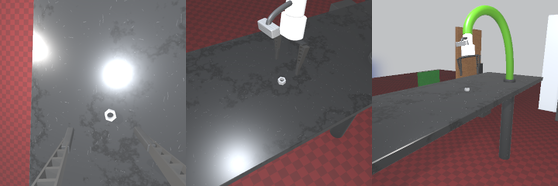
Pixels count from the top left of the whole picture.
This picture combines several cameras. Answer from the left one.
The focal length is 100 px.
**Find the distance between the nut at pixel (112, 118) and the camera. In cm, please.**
24.1 cm

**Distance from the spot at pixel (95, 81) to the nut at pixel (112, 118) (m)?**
0.102 m

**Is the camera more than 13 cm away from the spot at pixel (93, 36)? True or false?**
true

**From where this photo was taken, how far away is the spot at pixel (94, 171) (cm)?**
26.6 cm

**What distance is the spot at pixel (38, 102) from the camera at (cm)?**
27.3 cm

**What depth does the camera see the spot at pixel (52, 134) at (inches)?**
10.8 in

